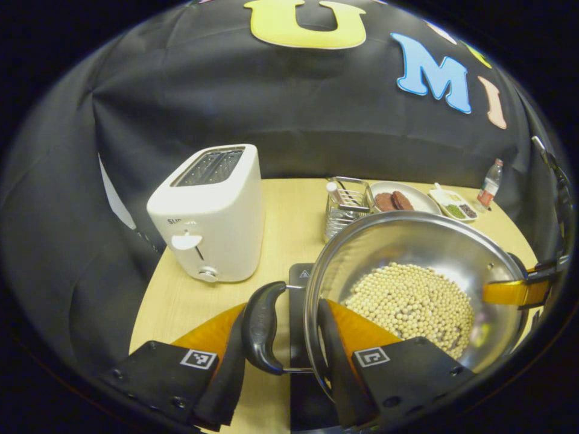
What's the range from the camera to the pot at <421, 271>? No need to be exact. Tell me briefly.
Roughly 8 in.
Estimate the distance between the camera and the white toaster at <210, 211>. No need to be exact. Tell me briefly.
Close to 8 in.
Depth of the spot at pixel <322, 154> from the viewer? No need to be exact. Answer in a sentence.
The camera is 21 in from the spot at pixel <322, 154>.
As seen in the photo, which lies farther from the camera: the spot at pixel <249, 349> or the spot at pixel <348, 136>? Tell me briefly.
The spot at pixel <348, 136>, I'd say.
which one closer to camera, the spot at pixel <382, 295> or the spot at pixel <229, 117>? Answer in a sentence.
The spot at pixel <382, 295> is the nearer one.
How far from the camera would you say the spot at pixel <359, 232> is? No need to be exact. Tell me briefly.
8 in.
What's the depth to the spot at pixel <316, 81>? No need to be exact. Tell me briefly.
Estimated at 15 in.
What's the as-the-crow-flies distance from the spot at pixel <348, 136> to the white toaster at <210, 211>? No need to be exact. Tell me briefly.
~18 in
